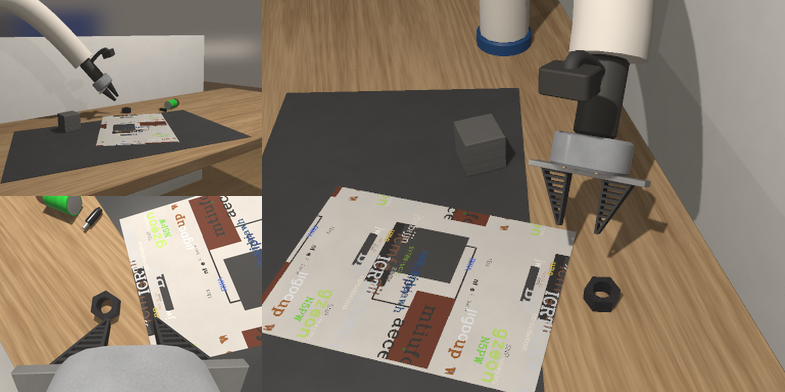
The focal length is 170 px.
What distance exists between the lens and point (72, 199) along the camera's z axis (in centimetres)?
24.1

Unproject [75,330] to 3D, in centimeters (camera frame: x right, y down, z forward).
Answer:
(-7.2, 4.7, 21.9)

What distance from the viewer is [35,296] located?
0.24 metres

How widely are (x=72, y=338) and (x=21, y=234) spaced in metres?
0.19

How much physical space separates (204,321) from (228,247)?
0.332 ft

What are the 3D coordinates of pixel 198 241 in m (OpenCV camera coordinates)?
(0.090, -0.070, 0.218)

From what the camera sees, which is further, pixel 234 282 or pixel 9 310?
pixel 9 310

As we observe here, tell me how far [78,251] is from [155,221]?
120 millimetres

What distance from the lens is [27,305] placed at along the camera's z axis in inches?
9.45

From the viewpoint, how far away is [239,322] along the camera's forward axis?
7.33 inches

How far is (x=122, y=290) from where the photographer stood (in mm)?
221

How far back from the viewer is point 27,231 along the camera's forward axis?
0.27 m

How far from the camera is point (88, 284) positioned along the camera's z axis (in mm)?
232

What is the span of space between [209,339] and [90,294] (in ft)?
0.52

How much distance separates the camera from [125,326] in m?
0.21

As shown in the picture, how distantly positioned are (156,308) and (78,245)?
0.484 feet

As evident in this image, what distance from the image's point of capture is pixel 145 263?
0.22m

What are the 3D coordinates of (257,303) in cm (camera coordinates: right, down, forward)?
(14.6, 1.1, 18.8)

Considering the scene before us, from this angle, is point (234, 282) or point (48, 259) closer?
point (234, 282)

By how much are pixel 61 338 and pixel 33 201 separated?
236 millimetres
